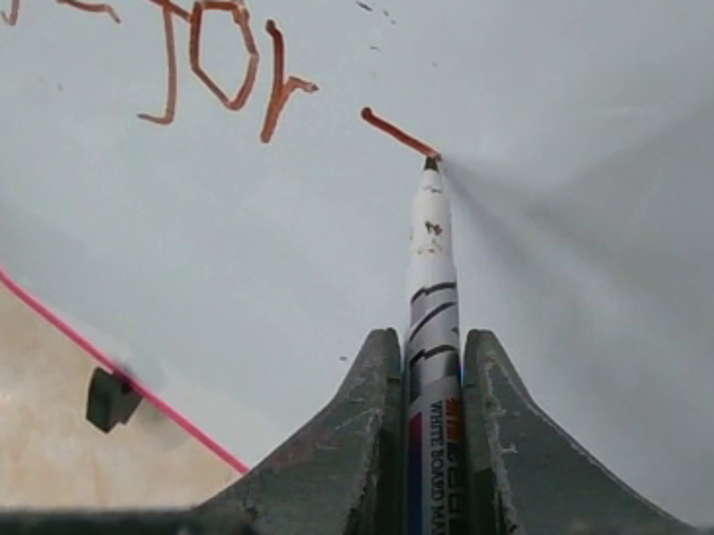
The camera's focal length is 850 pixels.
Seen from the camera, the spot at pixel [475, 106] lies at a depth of 7in.
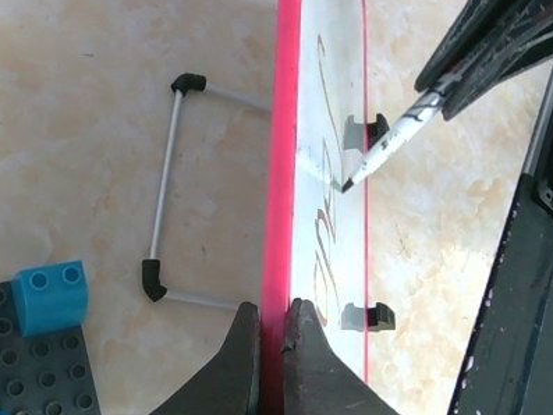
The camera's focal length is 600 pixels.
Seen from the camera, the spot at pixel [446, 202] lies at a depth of 20in.
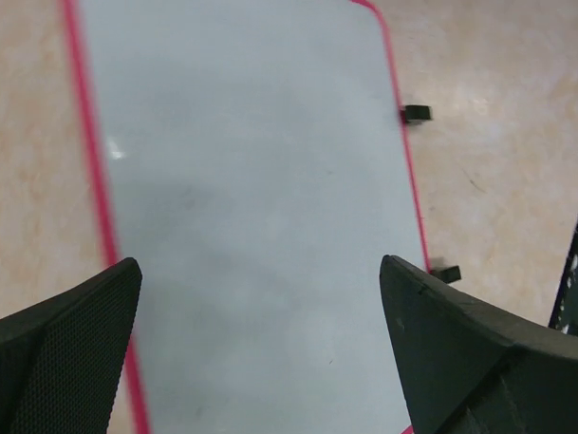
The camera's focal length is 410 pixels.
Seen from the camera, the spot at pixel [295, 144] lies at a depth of 11in.
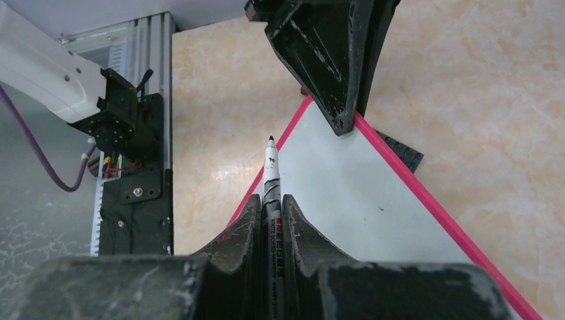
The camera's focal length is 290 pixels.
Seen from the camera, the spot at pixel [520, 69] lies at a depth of 17in.
